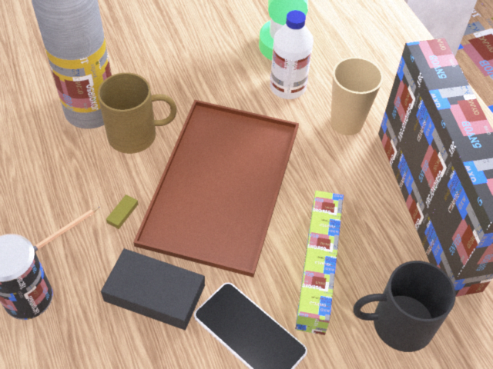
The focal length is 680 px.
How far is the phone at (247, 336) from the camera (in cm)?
92.4
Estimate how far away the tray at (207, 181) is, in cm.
104.9
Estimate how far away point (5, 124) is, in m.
1.100
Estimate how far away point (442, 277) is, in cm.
86.0
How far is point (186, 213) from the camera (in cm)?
100.9
